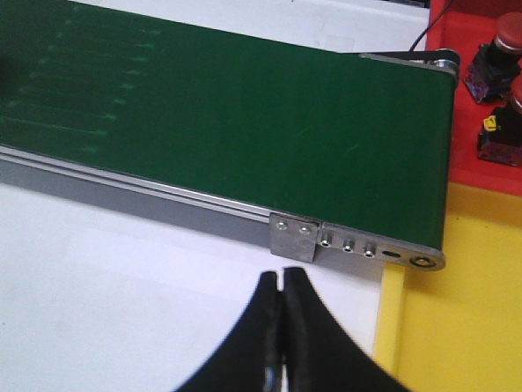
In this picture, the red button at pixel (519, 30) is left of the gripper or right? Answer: right
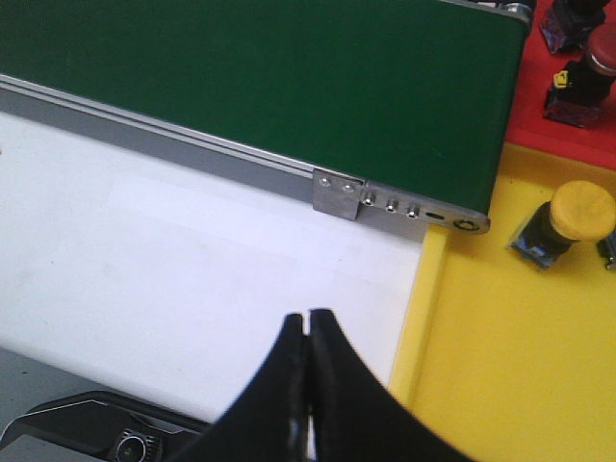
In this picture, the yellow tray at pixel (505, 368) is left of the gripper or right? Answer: right
